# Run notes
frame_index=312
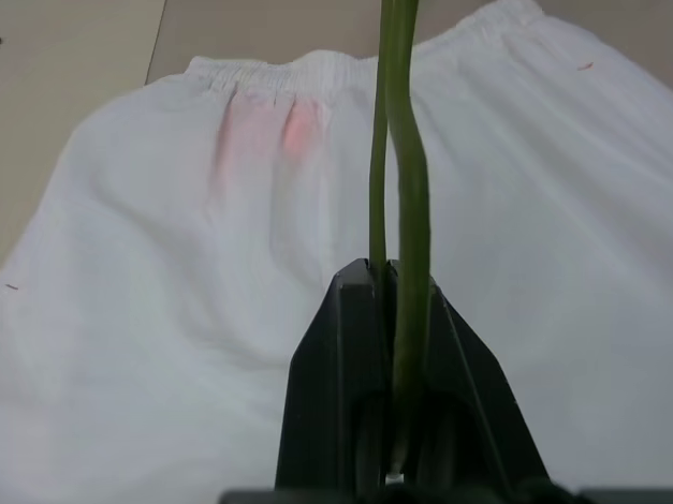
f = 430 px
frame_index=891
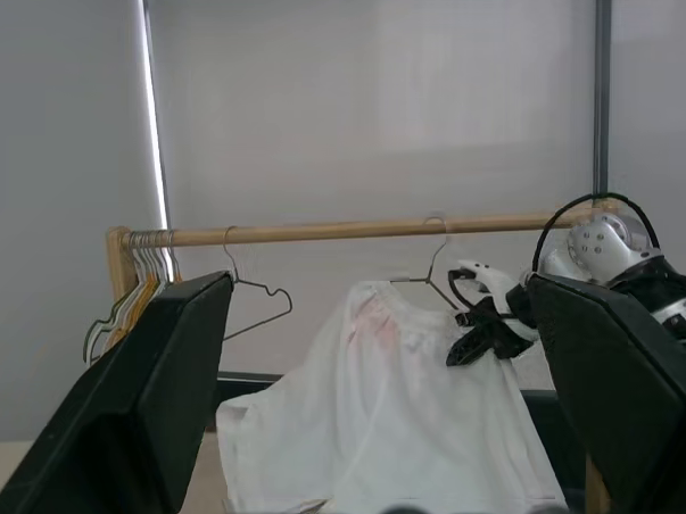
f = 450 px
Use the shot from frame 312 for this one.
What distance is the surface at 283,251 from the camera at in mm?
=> 258 mm
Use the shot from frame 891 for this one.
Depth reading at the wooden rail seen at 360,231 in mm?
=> 762 mm
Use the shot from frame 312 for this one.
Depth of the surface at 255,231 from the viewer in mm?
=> 268 mm
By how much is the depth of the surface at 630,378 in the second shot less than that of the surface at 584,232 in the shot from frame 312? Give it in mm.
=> 154 mm
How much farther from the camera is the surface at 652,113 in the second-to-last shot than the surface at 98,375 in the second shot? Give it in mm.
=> 177 mm
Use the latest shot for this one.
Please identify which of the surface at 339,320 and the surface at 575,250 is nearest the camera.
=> the surface at 575,250
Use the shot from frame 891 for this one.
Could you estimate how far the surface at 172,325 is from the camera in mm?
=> 72 mm
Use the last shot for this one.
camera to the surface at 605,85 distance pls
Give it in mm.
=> 965 mm
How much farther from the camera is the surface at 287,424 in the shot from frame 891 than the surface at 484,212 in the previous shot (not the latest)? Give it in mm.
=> 326 mm
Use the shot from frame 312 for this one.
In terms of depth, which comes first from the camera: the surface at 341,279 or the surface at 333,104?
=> the surface at 341,279
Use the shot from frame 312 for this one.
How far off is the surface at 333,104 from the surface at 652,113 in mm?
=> 189 mm
